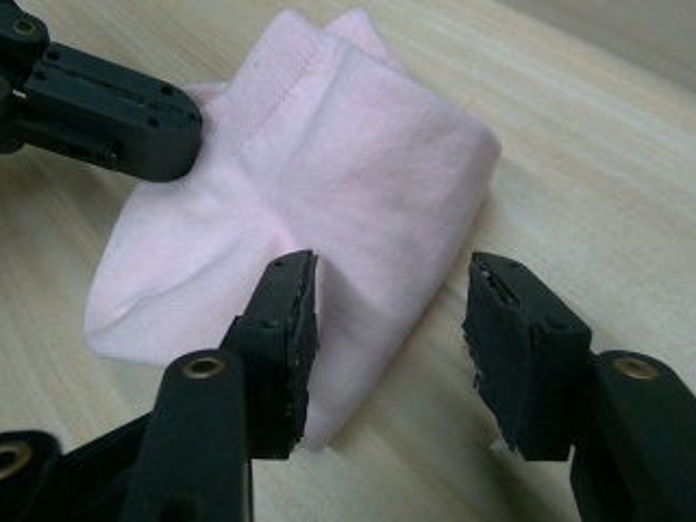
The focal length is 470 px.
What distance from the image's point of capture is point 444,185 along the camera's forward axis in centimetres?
9.6

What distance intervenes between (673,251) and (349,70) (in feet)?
0.279

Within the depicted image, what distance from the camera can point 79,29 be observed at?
195 millimetres

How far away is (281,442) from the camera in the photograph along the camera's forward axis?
68 mm

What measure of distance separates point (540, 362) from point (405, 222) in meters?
0.049

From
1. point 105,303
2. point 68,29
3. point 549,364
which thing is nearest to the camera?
point 549,364

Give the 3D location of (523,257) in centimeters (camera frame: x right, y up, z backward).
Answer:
(4.3, 0.1, -11.7)

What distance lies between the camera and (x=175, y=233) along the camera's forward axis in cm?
12.6

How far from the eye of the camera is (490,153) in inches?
3.65

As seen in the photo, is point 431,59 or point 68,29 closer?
point 431,59

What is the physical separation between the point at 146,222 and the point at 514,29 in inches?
4.82

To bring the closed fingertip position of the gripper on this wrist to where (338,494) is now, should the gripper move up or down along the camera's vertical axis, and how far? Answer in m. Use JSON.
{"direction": "down", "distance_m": 0.047}

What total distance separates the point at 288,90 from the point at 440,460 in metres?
0.096

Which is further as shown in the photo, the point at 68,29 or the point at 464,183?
the point at 68,29

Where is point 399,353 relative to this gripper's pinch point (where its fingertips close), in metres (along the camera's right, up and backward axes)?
(0.003, -0.016, -0.003)

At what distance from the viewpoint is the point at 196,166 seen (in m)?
0.133

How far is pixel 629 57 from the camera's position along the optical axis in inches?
5.11

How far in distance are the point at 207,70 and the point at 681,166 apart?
0.149 metres

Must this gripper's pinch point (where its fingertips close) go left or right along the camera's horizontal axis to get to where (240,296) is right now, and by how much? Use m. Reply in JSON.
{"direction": "left", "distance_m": 0.032}

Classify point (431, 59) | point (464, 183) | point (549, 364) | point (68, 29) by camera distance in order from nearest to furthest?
1. point (549, 364)
2. point (464, 183)
3. point (431, 59)
4. point (68, 29)

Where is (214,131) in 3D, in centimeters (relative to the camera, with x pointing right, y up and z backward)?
(-3.7, 3.6, -13.2)

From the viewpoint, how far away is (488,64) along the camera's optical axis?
0.461 ft

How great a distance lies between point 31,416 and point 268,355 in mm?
107

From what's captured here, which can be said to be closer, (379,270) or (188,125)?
(379,270)

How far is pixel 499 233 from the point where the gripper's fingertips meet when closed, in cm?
3.3

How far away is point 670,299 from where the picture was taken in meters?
0.105

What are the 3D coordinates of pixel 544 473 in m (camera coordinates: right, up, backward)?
(0.042, -0.045, -0.099)
